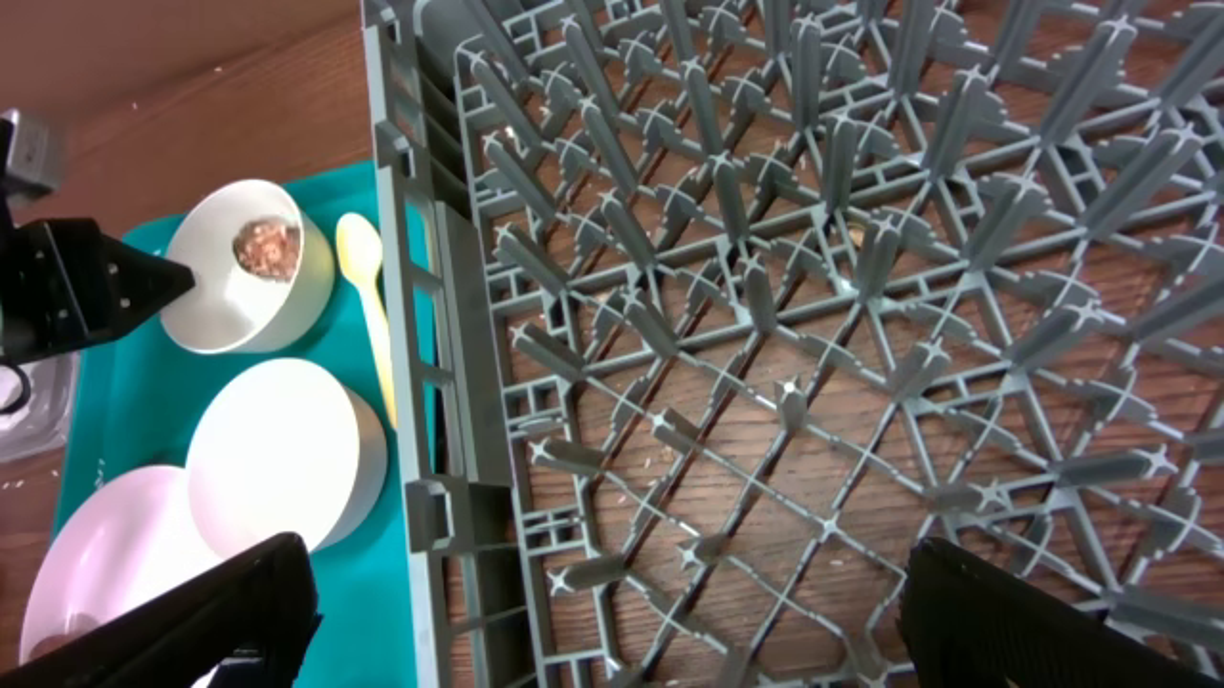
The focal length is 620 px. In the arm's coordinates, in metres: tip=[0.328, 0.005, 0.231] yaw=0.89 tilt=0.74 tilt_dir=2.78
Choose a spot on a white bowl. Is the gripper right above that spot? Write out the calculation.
White bowl: at (215, 323)
Spot straight below the gripper: (733, 529)
Error right in the image ≈ -0.341 m
Error up in the image ≈ 0.128 m
Image right, in the arm's axes = (cos(yaw), sin(yaw)) = (cos(0.89), sin(0.89)) = (0.629, 0.777)
Image up, in the arm's axes = (-sin(yaw), cos(yaw)) = (-0.777, 0.629)
Move = error right × image right + error up × image up = -0.341 × (0.629, 0.777) + 0.128 × (-0.777, 0.629) = (-0.314, -0.184) m
New position = tip + move = (0.328, 0.005) + (-0.314, -0.184) = (0.014, -0.179) m
Length of the move = √((-0.314)² + (-0.184)²) = 0.364 m
Lined up (within 0.02 m)? 0.364 ≥ 0.02, so no
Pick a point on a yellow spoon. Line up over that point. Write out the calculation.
Yellow spoon: at (358, 241)
Spot straight below the gripper: (733, 529)
Error right in the image ≈ -0.238 m
Error up in the image ≈ 0.180 m
Image right, in the arm's axes = (cos(yaw), sin(yaw)) = (cos(0.89), sin(0.89)) = (0.629, 0.777)
Image up, in the arm's axes = (-sin(yaw), cos(yaw)) = (-0.777, 0.629)
Move = error right × image right + error up × image up = -0.238 × (0.629, 0.777) + 0.180 × (-0.777, 0.629) = (-0.290, -0.072) m
New position = tip + move = (0.328, 0.005) + (-0.290, -0.072) = (0.038, -0.067) m
Length of the move = √((-0.290)² + (-0.072)²) = 0.299 m
Lined up already (within 0.02 m)? 0.299 ≥ 0.02, so no
